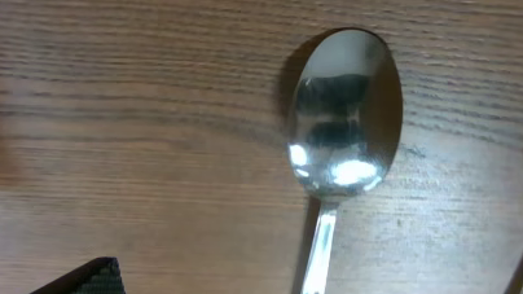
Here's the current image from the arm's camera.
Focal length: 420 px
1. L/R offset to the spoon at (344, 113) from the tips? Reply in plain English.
The lateral shift required before the jaws line up with the spoon at (344, 113) is 0.9 cm right.
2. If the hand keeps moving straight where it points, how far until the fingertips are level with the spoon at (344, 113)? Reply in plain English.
To be level with the spoon at (344, 113), the gripper must still advance 7.4 cm.
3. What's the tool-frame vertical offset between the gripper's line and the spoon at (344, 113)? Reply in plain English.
In the wrist view, the vertical jog that puts the tool tip in line with the spoon at (344, 113) is 1.0 cm up.
